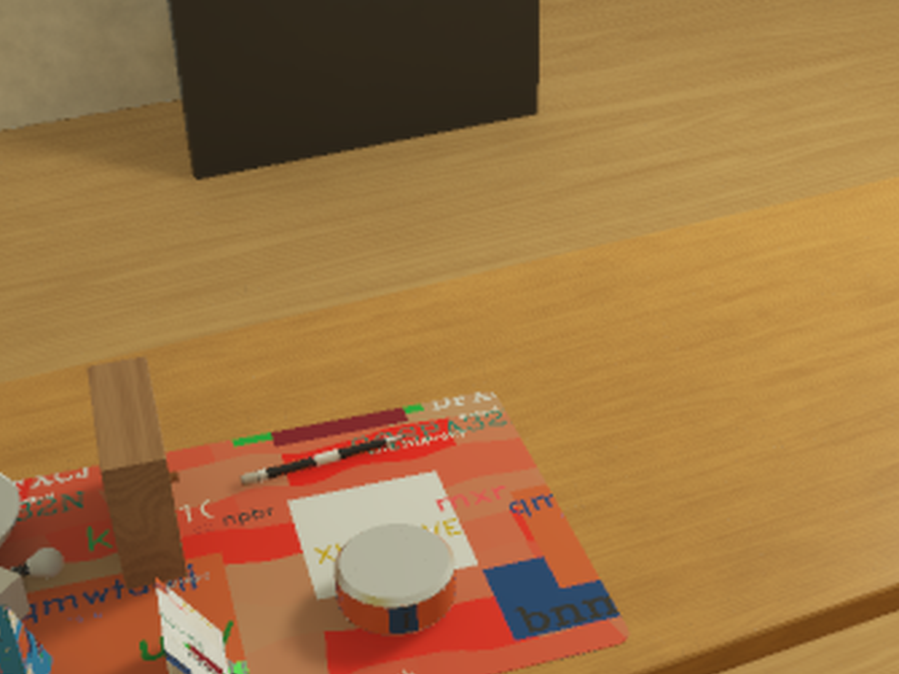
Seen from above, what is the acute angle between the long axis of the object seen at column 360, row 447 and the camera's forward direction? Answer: 68°
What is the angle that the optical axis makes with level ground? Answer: 33°
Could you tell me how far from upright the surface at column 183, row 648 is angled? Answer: 31°
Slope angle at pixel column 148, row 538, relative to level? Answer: 90°
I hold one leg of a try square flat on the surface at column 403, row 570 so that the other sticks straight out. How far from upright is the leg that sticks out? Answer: 0°
